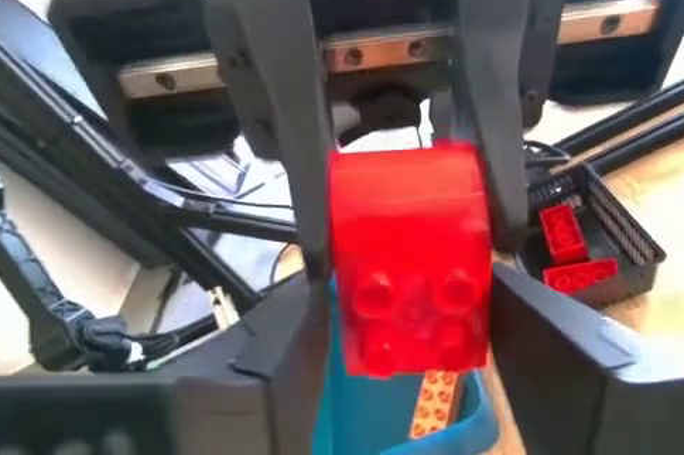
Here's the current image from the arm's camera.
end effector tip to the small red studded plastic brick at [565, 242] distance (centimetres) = 40.7
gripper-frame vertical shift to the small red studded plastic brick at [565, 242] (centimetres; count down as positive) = 14.8
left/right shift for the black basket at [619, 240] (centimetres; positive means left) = -23.5
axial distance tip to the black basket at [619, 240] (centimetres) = 30.6
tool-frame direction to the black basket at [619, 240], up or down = down
